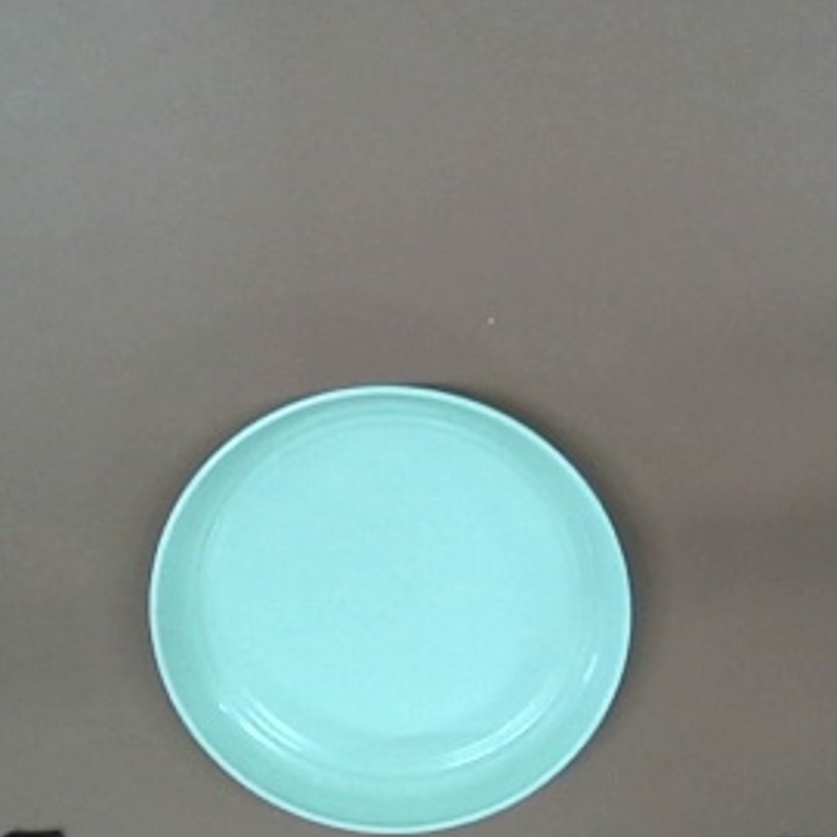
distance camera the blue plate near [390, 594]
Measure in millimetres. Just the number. 515
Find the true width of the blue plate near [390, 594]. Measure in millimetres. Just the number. 197
